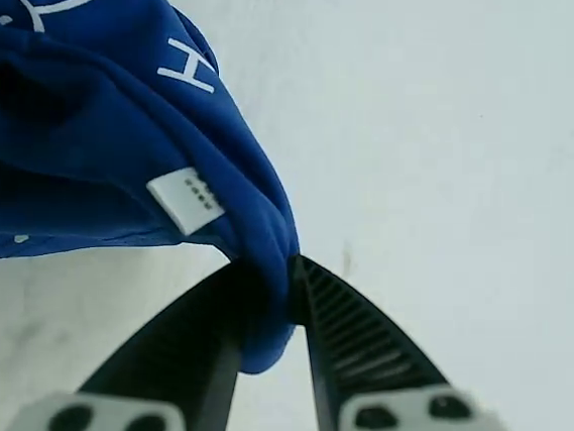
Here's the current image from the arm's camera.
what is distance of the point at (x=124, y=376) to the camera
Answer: around 8.8cm
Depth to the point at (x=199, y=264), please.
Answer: around 23.6cm
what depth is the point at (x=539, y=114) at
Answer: around 30.1cm
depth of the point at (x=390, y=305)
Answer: around 27.3cm
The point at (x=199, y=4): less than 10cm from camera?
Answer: no
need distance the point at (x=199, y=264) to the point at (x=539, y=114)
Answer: around 24.3cm
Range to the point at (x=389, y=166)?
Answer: around 26.8cm
